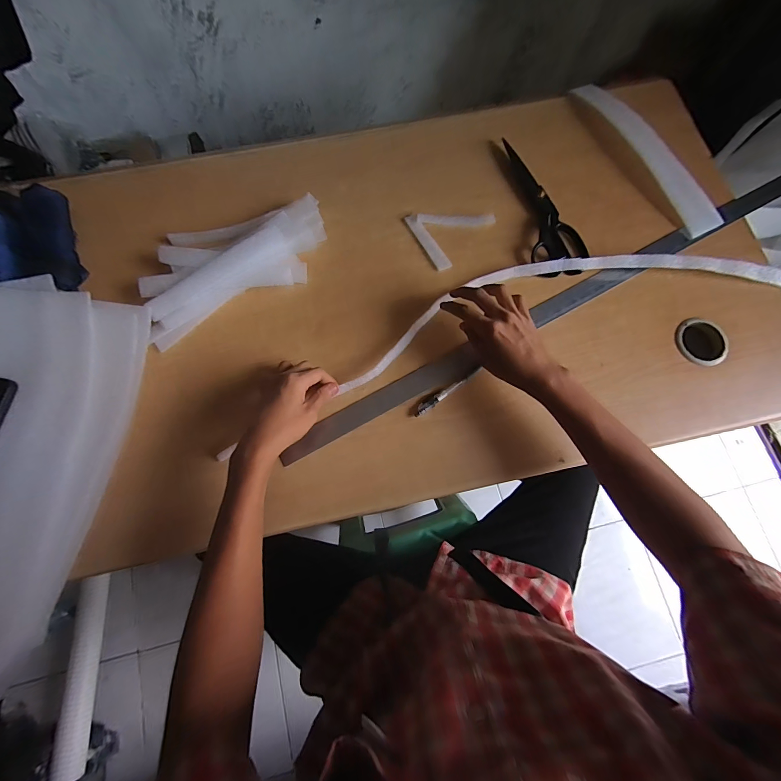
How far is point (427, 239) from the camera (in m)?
0.492
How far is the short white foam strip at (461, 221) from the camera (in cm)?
50.3
